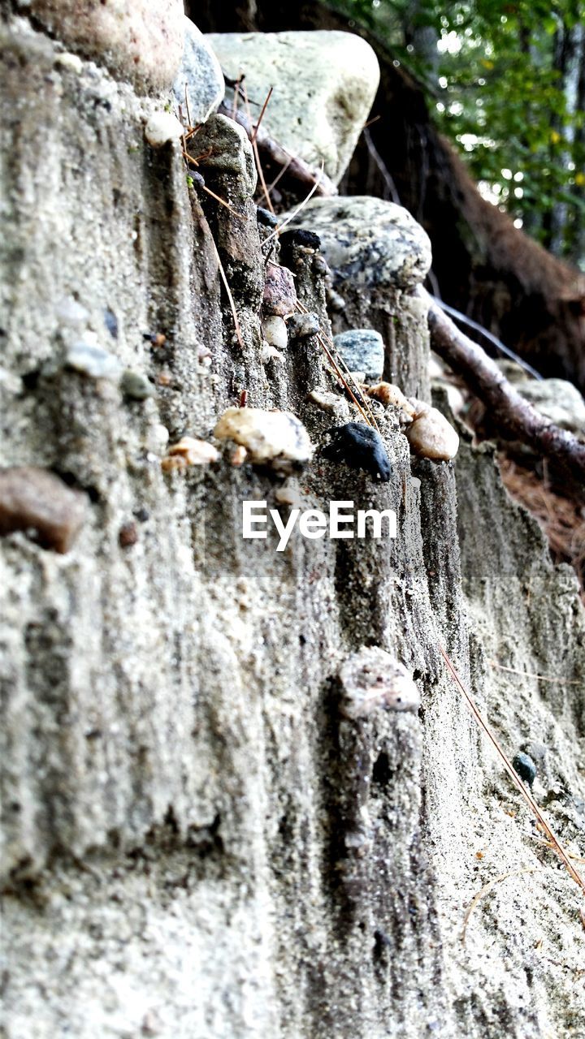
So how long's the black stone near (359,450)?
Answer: About 3.0 centimeters
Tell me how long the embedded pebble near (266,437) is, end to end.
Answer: About 3.9 centimeters
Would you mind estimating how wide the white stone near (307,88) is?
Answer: About 10.4 centimeters
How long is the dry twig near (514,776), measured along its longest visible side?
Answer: About 13.1 centimeters
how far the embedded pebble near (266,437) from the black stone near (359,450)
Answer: About 5.7 centimeters
